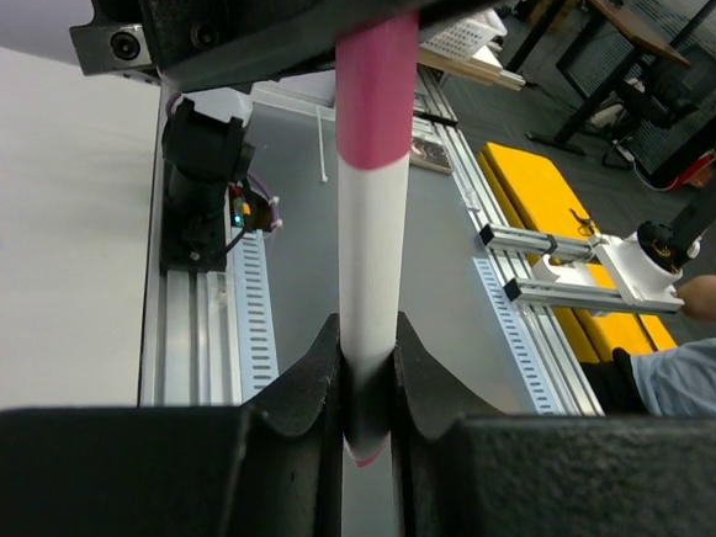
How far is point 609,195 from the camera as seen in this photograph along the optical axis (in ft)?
11.062

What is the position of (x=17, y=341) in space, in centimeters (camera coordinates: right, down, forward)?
(-29.3, 6.3, 42.2)

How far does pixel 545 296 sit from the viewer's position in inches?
29.63

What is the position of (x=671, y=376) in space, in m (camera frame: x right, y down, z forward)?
(0.758, 0.261, 1.142)

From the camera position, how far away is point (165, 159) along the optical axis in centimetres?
48.8

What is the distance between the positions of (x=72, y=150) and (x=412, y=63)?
61.8 cm

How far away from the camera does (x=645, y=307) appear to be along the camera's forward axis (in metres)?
0.850

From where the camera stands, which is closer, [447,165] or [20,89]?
[20,89]

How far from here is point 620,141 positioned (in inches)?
157.80

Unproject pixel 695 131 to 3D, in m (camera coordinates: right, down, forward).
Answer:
(2.716, -1.105, 3.752)

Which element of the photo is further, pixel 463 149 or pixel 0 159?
pixel 463 149

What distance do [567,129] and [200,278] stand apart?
3.605 metres

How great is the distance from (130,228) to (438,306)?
0.397m

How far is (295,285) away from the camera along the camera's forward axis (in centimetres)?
58.8

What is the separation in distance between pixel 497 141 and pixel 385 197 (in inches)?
127.31

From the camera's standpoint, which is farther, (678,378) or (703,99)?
(703,99)

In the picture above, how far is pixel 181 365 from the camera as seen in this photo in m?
0.469

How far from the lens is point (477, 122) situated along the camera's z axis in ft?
10.292

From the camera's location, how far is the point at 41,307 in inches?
17.64

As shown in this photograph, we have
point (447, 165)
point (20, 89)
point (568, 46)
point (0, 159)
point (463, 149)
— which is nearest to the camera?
point (0, 159)

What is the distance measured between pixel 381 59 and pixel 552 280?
2.640ft

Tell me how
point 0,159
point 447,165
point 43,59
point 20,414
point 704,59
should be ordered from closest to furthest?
point 20,414
point 0,159
point 43,59
point 447,165
point 704,59

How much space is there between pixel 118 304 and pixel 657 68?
4.453 meters
